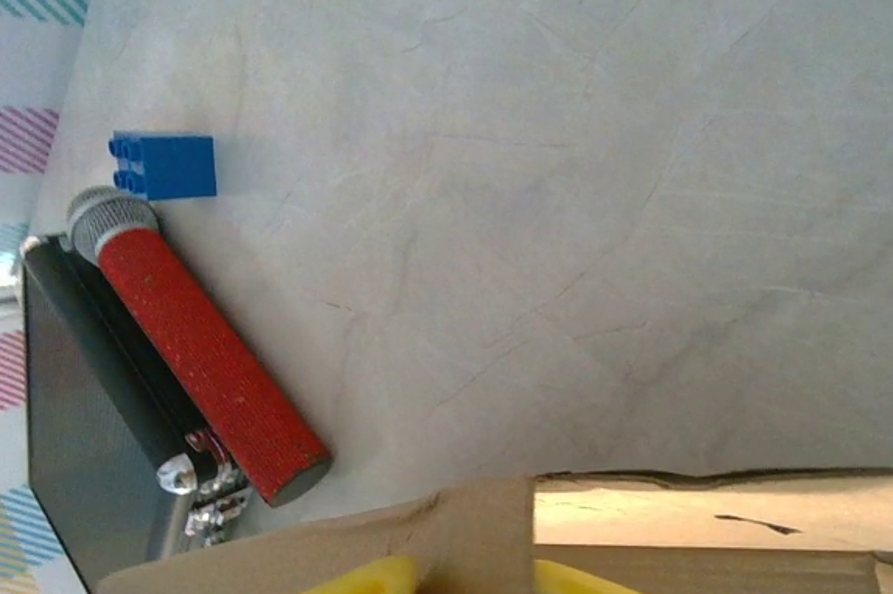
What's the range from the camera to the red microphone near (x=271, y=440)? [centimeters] 31.4 cm
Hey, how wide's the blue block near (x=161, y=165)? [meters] 0.032 m
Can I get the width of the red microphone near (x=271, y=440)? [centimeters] 4.0 cm
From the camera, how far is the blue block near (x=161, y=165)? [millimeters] 311 mm
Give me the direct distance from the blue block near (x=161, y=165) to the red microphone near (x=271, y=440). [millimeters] 152 mm
